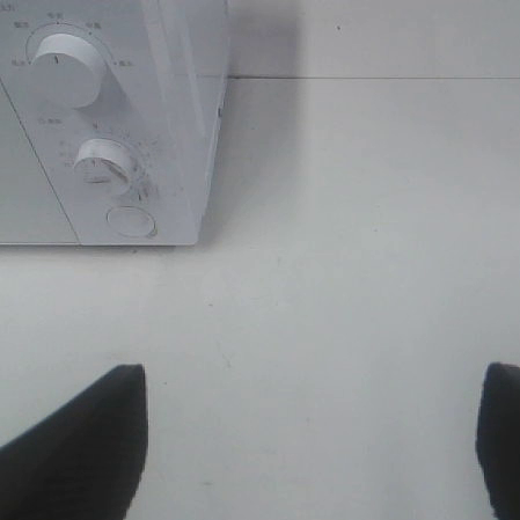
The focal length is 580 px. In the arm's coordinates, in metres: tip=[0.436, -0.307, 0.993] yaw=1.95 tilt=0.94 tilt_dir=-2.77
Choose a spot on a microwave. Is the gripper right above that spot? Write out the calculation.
Microwave: pixel (85, 103)
Going straight down, the gripper lands: below the picture
Error right in the picture ~ -0.125 m
Error up in the picture ~ 0.214 m
Picture right, in the arm's axes = (cos(yaw), sin(yaw)) = (cos(1.95), sin(1.95)) = (-0.370, 0.929)
Picture up, in the arm's axes = (-sin(yaw), cos(yaw)) = (-0.929, -0.370)
Move = error right * picture right + error up * picture up = -0.125 * (-0.370, 0.929) + 0.214 * (-0.929, -0.370) = (-0.153, -0.195) m
Goal = tip + move = (0.436, -0.307) + (-0.153, -0.195) = (0.283, -0.502) m
Distance to move = sqrt((-0.153)**2 + (-0.195)**2) = 0.248 m
Lined up (within 0.02 m)? 0.248 >= 0.02, so no
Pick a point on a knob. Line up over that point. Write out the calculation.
Knob: pixel (68, 68)
Going straight down, the gripper lands: below the picture
Error right in the picture ~ -0.127 m
Error up in the picture ~ 0.216 m
Picture right, in the arm's axes = (cos(yaw), sin(yaw)) = (cos(1.95), sin(1.95)) = (-0.370, 0.929)
Picture up, in the arm's axes = (-sin(yaw), cos(yaw)) = (-0.929, -0.370)
Move = error right * picture right + error up * picture up = -0.127 * (-0.370, 0.929) + 0.216 * (-0.929, -0.370) = (-0.154, -0.198) m
Goal = tip + move = (0.436, -0.307) + (-0.154, -0.198) = (0.282, -0.505) m
Distance to move = sqrt((-0.154)**2 + (-0.198)**2) = 0.251 m
Already lined up (within 0.02 m)? 0.251 >= 0.02, so no
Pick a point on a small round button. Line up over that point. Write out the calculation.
Small round button: pixel (127, 220)
Going straight down, the gripper lands: below the picture
Error right in the picture ~ -0.131 m
Error up in the picture ~ 0.222 m
Picture right, in the arm's axes = (cos(yaw), sin(yaw)) = (cos(1.95), sin(1.95)) = (-0.370, 0.929)
Picture up, in the arm's axes = (-sin(yaw), cos(yaw)) = (-0.929, -0.370)
Move = error right * picture right + error up * picture up = -0.131 * (-0.370, 0.929) + 0.222 * (-0.929, -0.370) = (-0.158, -0.204) m
Goal = tip + move = (0.436, -0.307) + (-0.158, -0.204) = (0.278, -0.511) m
Distance to move = sqrt((-0.158)**2 + (-0.204)**2) = 0.258 m
Already lined up (within 0.02 m)? 0.258 >= 0.02, so no
